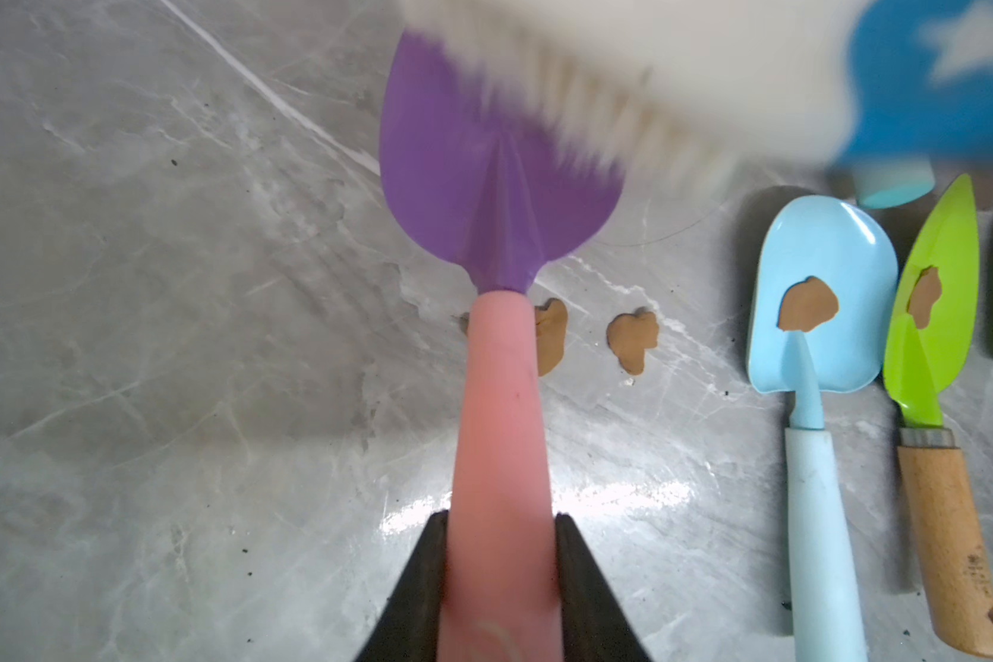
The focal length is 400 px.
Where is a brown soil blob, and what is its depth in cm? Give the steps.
Position in the image: (811, 306)
Edge pixels: (778, 320), (832, 291)
Apparent size = √((832 − 778)² + (320 − 291)²) = 61 px
Physical size ≈ 2.9 cm
Distance = focal length × physical size / apparent size = 400 × 2.9 / 61 = 19.0 cm
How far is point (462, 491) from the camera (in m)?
0.077
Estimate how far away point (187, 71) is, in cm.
16.5
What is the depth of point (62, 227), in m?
0.159
